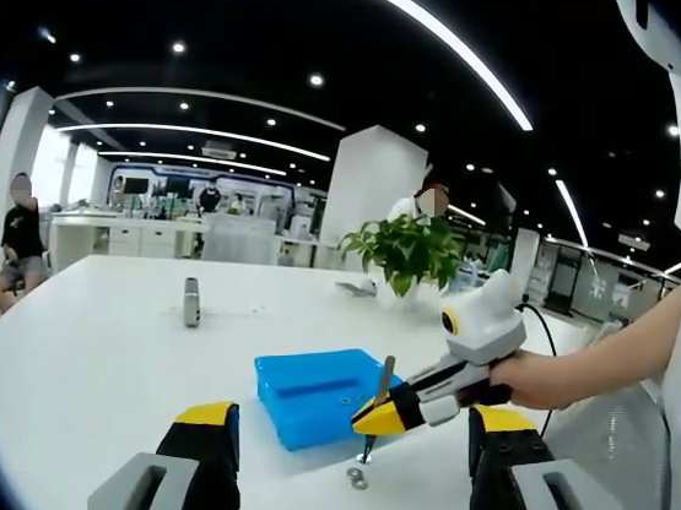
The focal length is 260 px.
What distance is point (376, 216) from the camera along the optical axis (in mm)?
3211

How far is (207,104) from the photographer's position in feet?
10.532

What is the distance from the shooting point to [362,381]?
1.135 feet

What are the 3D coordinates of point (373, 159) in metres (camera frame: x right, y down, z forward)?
(0.404, -1.213, 3.117)

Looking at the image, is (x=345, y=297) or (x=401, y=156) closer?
(x=345, y=297)

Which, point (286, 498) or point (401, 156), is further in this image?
point (401, 156)

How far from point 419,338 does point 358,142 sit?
3.342 metres

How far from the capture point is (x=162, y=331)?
0.382 metres

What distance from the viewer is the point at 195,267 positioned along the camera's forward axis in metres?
0.869

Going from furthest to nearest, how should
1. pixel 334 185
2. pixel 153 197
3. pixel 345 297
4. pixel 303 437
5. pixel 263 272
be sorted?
pixel 153 197
pixel 334 185
pixel 263 272
pixel 345 297
pixel 303 437

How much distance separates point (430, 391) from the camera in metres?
0.194

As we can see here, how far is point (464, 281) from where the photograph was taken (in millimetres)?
786

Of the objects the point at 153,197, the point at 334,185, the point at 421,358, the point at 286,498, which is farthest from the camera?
the point at 153,197

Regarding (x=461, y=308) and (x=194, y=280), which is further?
(x=194, y=280)

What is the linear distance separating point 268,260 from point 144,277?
1127 millimetres

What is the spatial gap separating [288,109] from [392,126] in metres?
1.508

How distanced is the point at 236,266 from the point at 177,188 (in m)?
4.839

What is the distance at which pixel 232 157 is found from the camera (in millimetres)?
4831

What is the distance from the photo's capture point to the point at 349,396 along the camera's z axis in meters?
0.322

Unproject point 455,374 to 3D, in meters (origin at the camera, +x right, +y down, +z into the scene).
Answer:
(0.104, 0.107, 0.200)

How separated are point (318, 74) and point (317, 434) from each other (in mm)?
3198

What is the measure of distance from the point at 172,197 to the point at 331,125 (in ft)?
11.346

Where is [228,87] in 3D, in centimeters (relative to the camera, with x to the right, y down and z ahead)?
(-154.1, -232.0, 276.3)
